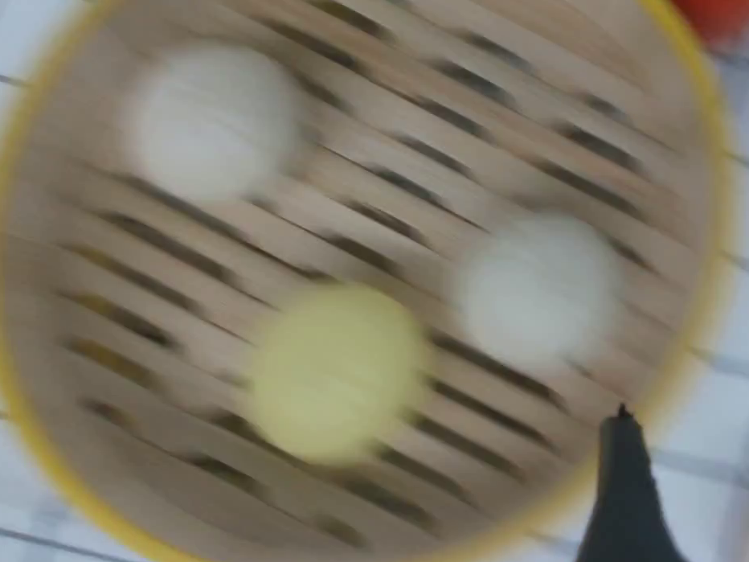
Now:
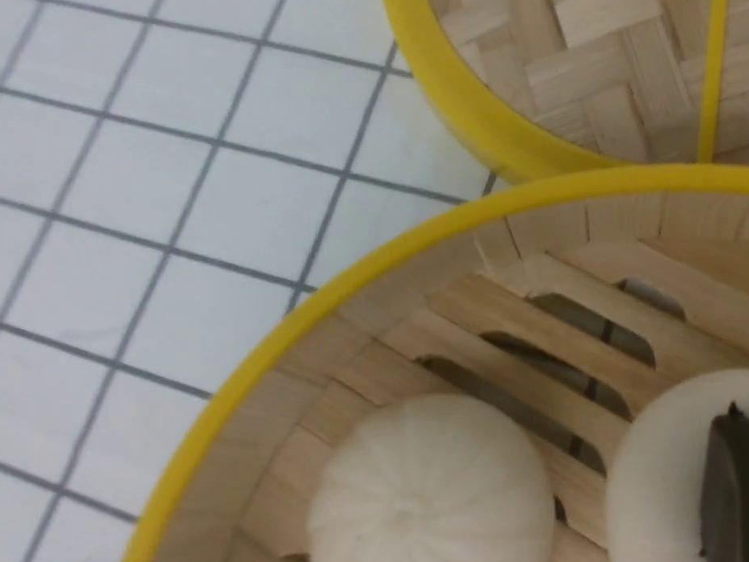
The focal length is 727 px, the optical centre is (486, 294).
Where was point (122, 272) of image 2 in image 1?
out of view
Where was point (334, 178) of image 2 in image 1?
out of view
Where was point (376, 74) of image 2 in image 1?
out of view
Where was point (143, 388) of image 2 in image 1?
out of view
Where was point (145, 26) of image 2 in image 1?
out of view
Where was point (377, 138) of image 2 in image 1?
out of view
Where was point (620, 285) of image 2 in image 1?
out of view
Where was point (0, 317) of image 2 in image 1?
out of view
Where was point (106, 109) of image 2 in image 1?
out of view
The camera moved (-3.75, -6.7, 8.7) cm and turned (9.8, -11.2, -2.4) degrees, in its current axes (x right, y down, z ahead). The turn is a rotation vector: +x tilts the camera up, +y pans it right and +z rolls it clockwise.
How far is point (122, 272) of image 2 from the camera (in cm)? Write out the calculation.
In image 1: out of view, so can't triangulate
Depth ≈ 24.9 cm
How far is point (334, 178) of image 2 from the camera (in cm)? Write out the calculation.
In image 1: out of view, so can't triangulate
Depth ≈ 24.5 cm
